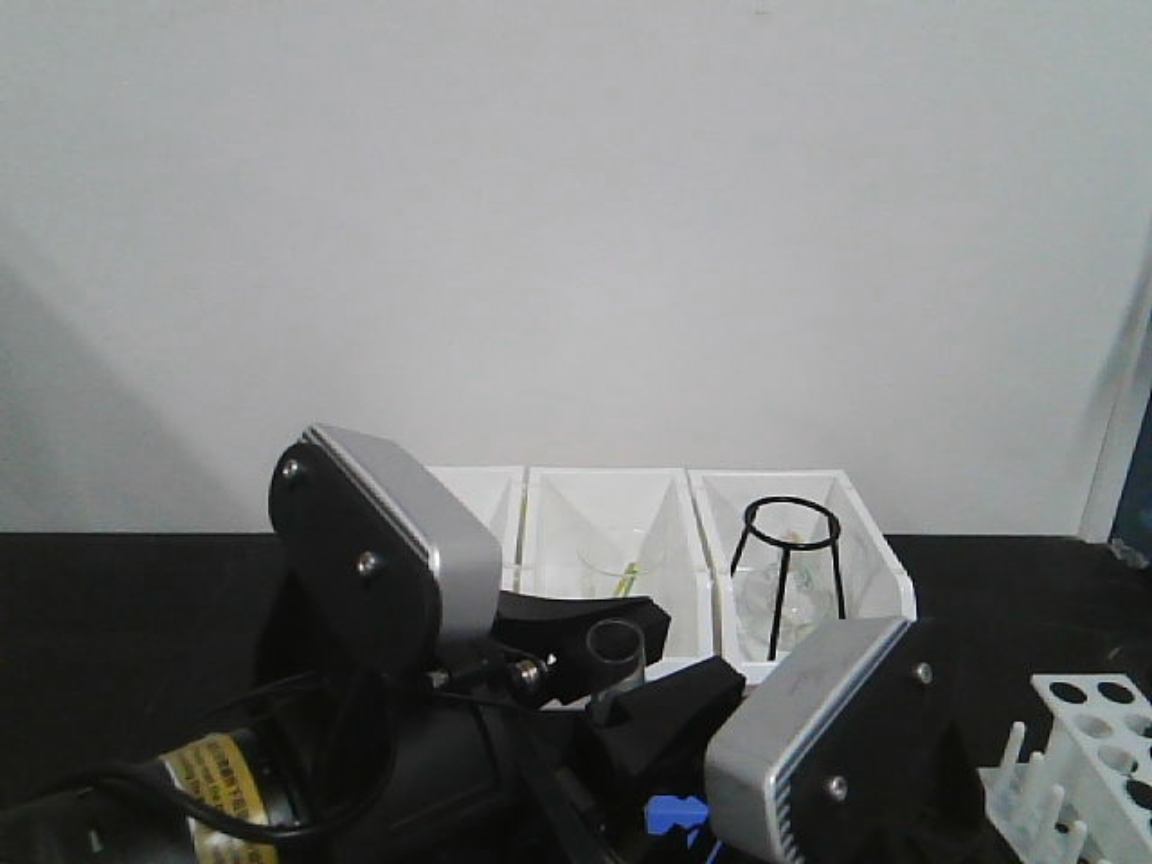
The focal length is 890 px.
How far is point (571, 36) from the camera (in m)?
0.774
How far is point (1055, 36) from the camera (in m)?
0.766
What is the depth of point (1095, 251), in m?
0.847
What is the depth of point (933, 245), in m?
0.852
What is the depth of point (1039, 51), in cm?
77.1
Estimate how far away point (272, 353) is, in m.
0.894
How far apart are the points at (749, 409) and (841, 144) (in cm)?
26.7
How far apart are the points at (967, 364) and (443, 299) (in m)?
0.533
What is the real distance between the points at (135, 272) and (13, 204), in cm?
11.7
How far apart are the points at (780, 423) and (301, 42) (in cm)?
58.1
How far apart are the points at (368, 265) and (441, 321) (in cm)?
8.8
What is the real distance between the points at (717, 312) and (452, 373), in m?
0.273
